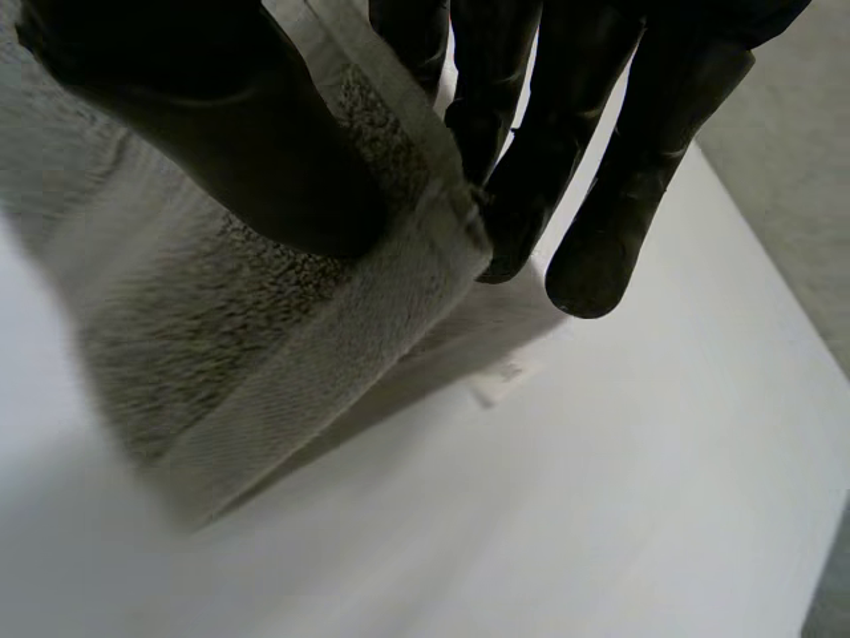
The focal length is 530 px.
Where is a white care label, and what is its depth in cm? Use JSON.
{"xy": [492, 384], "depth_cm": 28.6}
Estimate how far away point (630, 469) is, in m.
0.32
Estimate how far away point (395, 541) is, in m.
0.22
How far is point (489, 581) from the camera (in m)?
0.24
